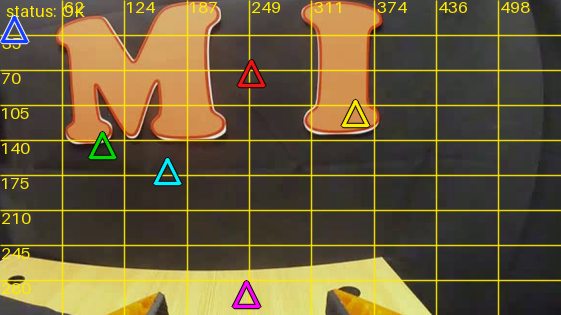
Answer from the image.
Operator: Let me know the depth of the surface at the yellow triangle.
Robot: approximately 60.4 cm
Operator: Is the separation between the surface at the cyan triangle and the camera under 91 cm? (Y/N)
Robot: Y
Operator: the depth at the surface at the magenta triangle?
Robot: approximately 57.8 cm
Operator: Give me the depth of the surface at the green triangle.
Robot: approximately 55.4 cm
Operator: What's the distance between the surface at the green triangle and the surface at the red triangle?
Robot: approximately 34.0 cm
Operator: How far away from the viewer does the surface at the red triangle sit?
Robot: approximately 54.8 cm
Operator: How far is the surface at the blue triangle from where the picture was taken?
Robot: approximately 43.1 cm
